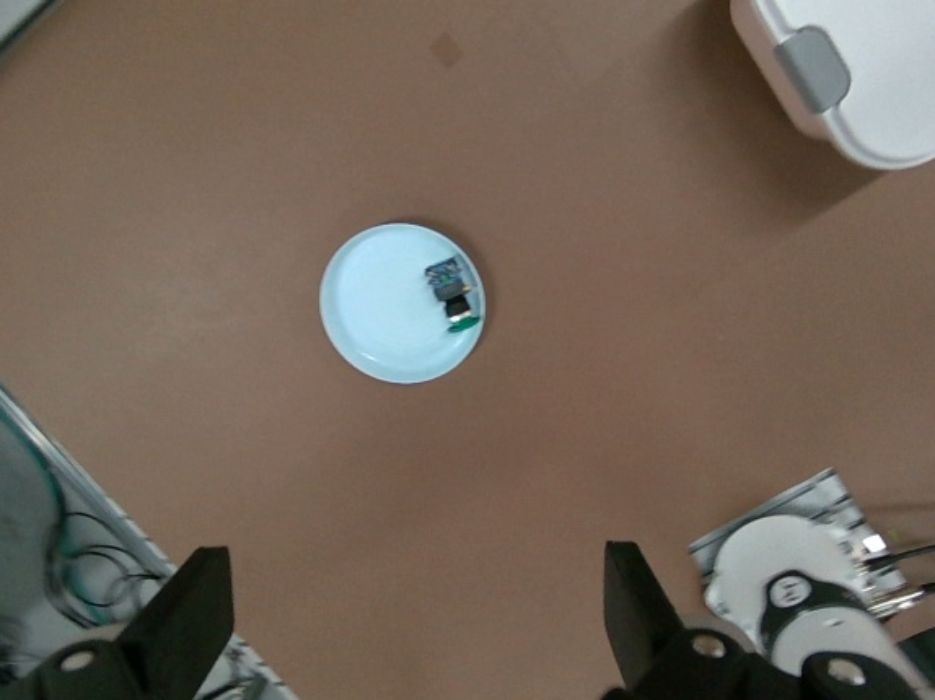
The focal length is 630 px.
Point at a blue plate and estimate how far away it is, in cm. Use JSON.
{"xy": [383, 318], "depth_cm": 72.7}
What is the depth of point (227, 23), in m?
0.66
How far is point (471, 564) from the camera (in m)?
0.81
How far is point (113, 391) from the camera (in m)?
0.78
